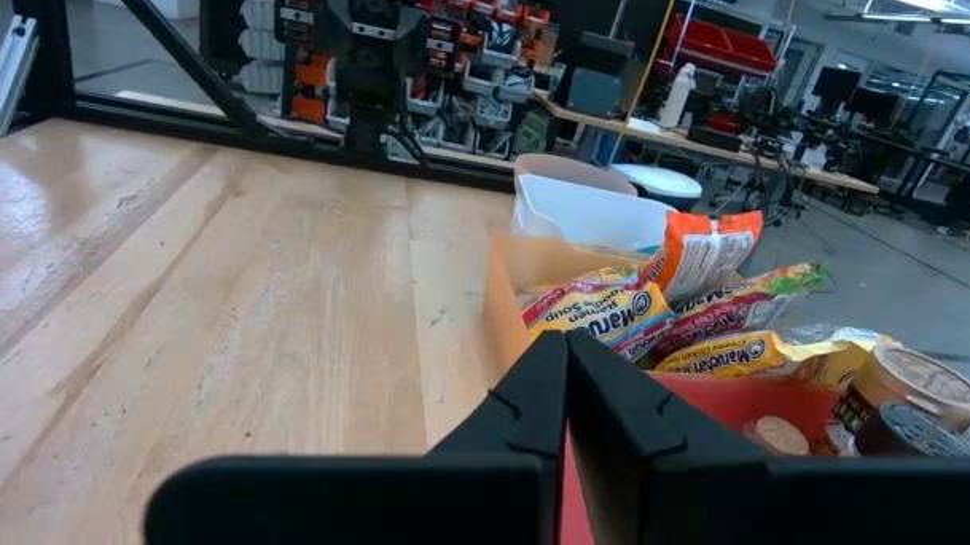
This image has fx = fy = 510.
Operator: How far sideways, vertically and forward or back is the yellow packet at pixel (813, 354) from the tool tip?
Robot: right: 7.2 inches / down: 4.6 inches / forward: 7.5 inches
